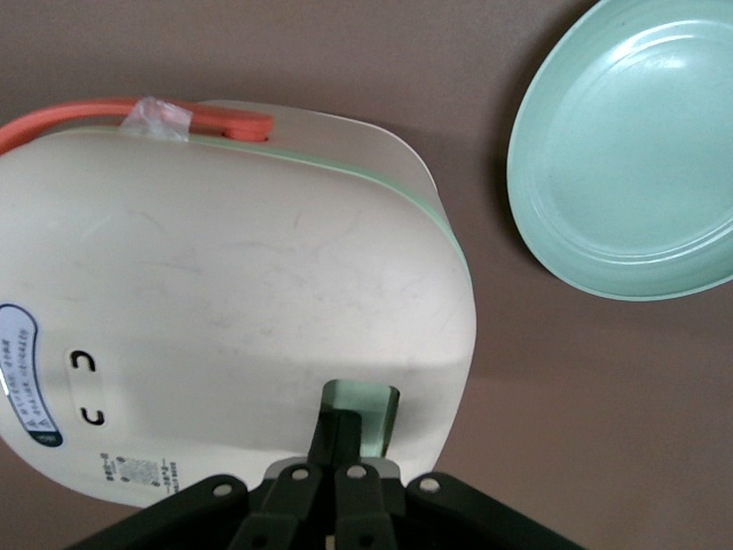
pixel (388, 391) depth estimate	0.147 metres
camera depth of the pale green button @ (378, 414)	0.151 metres
pixel (641, 407) distance from viewpoint	0.372 metres
depth at pixel (4, 214)	0.128 metres
pixel (458, 315) depth (from camera)	0.144 metres
the pale green button @ (378, 414) to pixel (4, 214) dist	0.130 metres
spatial distance pixel (388, 391) to pixel (38, 76)	0.302 metres
deeper of pixel (596, 440) and pixel (38, 76)	Pixel (596, 440)
